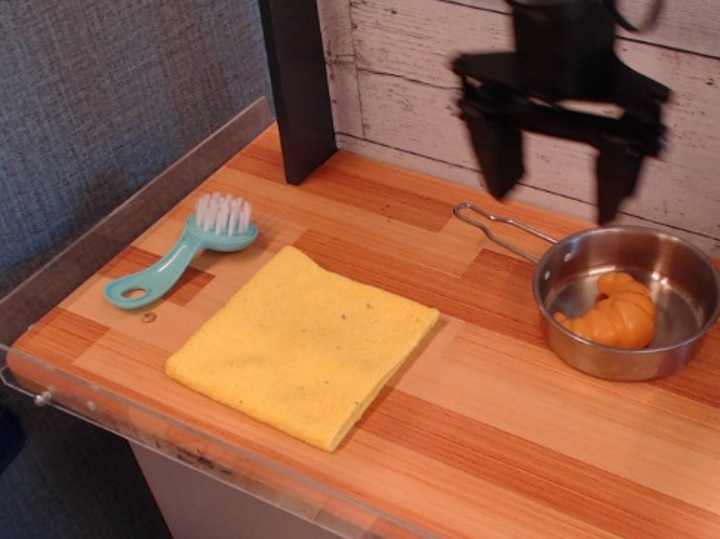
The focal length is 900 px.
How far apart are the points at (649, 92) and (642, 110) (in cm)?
1.2
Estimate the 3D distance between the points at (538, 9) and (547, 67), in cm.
3.1
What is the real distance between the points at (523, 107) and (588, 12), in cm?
5.6
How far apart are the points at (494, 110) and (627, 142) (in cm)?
6.7
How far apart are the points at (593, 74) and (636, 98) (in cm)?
2.6
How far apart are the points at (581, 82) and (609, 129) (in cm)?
2.4
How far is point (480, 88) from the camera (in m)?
0.408
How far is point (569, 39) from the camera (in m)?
0.358
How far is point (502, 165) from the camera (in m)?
0.429
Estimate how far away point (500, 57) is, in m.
0.403
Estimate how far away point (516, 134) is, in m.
0.432
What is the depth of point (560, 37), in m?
0.359
